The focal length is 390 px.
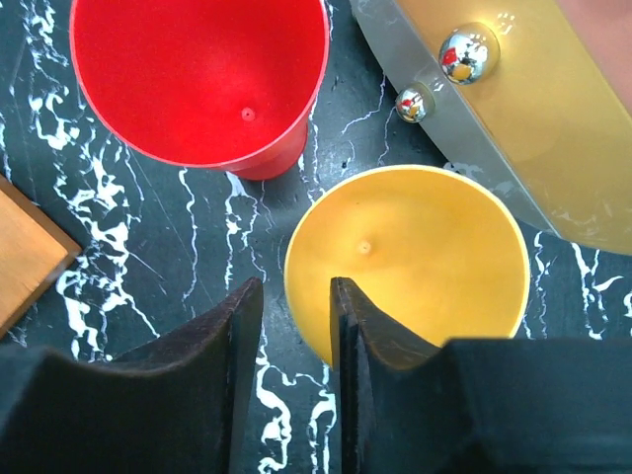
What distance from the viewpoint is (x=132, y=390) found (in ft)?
0.136

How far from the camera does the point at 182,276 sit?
296 mm

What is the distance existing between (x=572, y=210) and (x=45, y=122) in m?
0.344

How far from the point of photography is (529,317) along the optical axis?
1.001 feet

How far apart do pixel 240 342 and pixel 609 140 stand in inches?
5.45

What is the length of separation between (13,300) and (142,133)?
218mm

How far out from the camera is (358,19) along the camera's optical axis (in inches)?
9.56

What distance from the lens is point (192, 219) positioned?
0.962 feet

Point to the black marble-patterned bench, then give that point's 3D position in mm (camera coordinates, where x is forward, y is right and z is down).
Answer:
(148,227), at (293, -127, -10)

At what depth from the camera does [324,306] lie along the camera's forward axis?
0.575 ft

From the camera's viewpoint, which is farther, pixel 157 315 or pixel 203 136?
pixel 157 315

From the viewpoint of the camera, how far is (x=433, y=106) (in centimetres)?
22.7

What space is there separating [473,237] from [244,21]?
137mm

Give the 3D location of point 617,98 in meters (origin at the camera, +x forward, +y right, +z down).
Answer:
(0.119, 0.093, -0.044)

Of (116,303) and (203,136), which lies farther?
(116,303)

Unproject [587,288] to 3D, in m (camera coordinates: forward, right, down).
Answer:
(0.304, 0.214, 0.038)

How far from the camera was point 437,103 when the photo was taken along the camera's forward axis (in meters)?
0.223

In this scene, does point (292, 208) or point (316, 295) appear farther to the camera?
point (292, 208)
